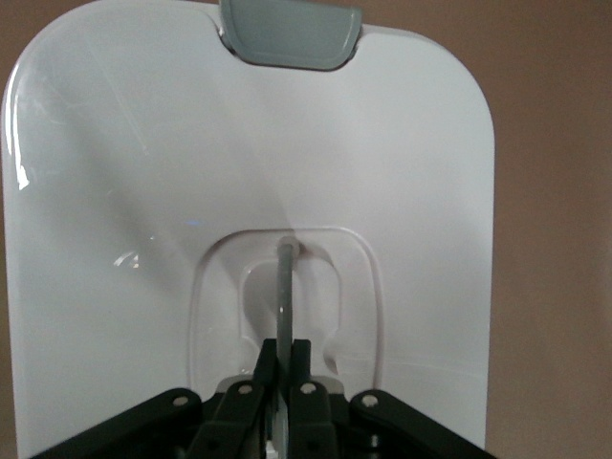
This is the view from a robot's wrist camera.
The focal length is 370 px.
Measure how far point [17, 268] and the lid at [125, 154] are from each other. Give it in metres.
0.064 m.
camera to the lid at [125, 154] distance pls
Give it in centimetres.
16.3 cm.
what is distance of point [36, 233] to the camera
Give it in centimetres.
15.2 cm.
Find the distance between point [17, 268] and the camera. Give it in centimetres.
15.1 cm.
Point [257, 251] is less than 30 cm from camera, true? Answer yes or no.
Yes.
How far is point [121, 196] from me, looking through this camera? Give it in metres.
0.163 m.
